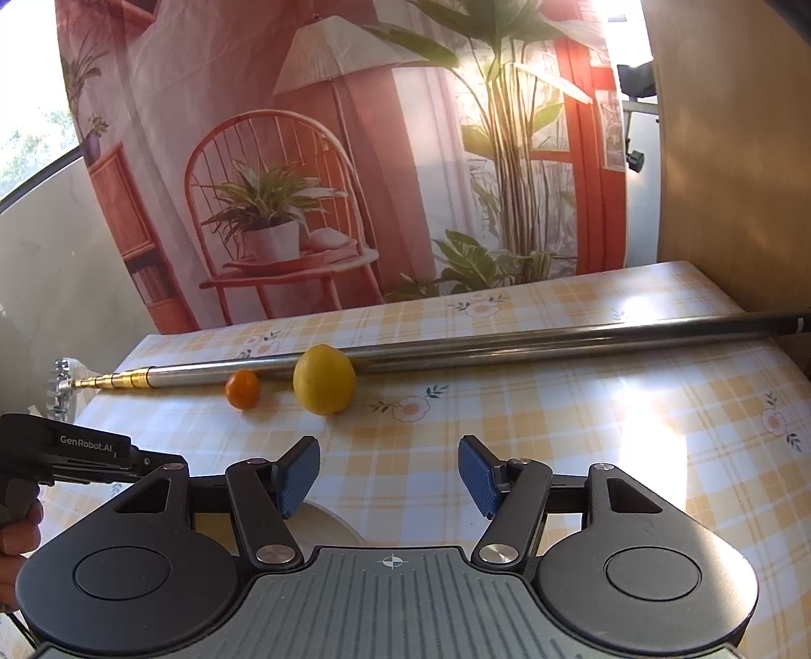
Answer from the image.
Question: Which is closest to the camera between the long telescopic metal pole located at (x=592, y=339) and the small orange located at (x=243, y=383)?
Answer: The long telescopic metal pole

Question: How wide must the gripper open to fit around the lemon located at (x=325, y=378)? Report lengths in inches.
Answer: ~2.1 in

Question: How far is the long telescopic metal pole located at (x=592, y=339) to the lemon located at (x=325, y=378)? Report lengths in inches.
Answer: ~9.2 in

